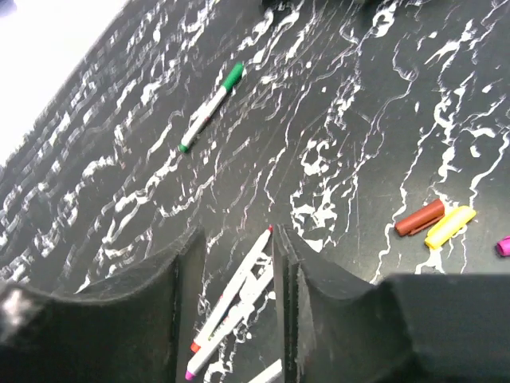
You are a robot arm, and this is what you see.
Q: Sliding the pen at 249,262 away from the brown cap at 431,213? Push it left or right, as the camera sees it?
A: left
Q: Which side edge of the image is the brown cap at 431,213 close to, right or left?
A: right
Q: A helper must lay a rope straight from the camera to one object. Which requires the longest rope, the brown cap at 431,213 or the green cap at 236,73?
A: the green cap
